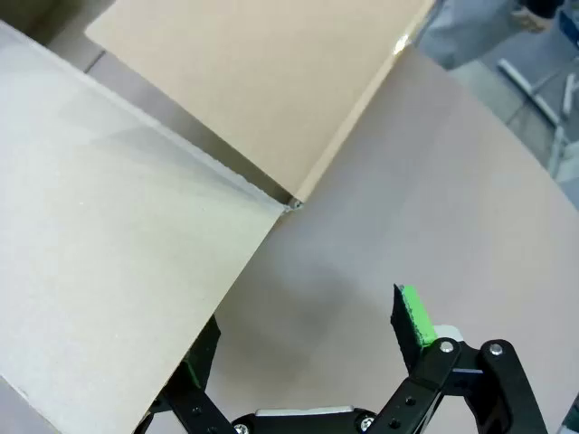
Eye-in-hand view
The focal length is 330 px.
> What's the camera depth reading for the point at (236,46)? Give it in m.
0.117
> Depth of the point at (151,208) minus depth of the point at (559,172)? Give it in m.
-1.129
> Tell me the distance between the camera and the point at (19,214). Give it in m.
0.097
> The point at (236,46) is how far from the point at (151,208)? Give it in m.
0.072
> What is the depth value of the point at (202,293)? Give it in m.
0.111
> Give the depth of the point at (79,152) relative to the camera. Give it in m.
0.120
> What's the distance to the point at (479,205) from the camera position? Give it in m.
0.272
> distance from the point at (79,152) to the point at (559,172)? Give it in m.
1.854
